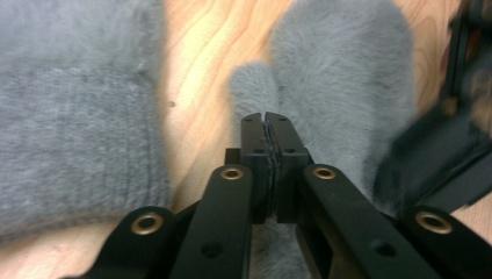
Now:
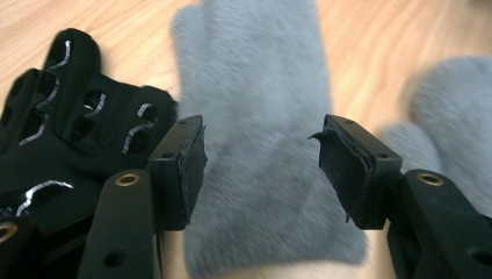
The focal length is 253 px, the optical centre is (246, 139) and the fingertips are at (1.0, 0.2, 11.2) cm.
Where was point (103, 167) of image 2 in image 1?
out of view
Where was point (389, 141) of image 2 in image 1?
[231, 80]
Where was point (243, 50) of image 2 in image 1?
out of view
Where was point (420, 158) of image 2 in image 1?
[257, 95]
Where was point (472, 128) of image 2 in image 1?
[308, 55]
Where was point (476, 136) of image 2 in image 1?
[309, 63]
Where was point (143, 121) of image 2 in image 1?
out of view
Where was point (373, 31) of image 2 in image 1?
out of view
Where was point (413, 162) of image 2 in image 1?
[249, 100]
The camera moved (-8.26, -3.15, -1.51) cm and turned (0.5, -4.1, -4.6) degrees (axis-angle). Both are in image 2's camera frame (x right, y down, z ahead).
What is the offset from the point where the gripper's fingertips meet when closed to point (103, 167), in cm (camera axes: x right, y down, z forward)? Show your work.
Match in image 1: out of view, so can't triangulate
Estimated depth ≈ 12.6 cm
Right of the camera = (x − centre x) × depth ÷ focal length = (103 − 246) × 12.6 ÷ 253 = -7.1 cm
Down from the camera = (y − centre y) × depth ÷ focal length = (167 − 139) × 12.6 ÷ 253 = 1.4 cm
From the fingertips = (right, down, depth) − fingertips = (-7.1, 1.4, 12.6) − (1.0, 0.2, 11.2) = (-8.1, 1.2, 1.4) cm
Would closing now pinch that exact spot? no
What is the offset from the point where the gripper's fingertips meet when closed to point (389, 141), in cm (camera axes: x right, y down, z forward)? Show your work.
Match in image 1: (231, 80)
Lens distortion: small
Without the rotation = (231, 80) rotated by (-0.5, 4.1, 4.6) degrees = (254, 82)
Disparity in x = 254 − 389 = -135 px
Pixels from centre = 254 − 246 = 8 px
Depth = (focal length × move right − pixels from centre × move ahead) ÷ disparity = (253 × (-8.26) − 8 × (-1.51)) ÷ (-135) = (-2089.78 − (-12.08)) ÷ (-135) = -2077.7 ÷ (-135) = 15.4 cm
Right of the camera = (x − centre x) × depth ÷ focal length = (389 − 246) × 15.4 ÷ 253 = 8.7 cm
Down from the camera = (y − centre y) × depth ÷ focal length = (141 − 139) × 15.4 ÷ 253 = 0.1 cm
From the fingertips = (right, down, depth) − fingertips = (8.7, 0.1, 15.4) − (1.0, 0.2, 11.2) = (7.7, -0.1, 4.2) cm
Would closing now pinch that exact spot? no
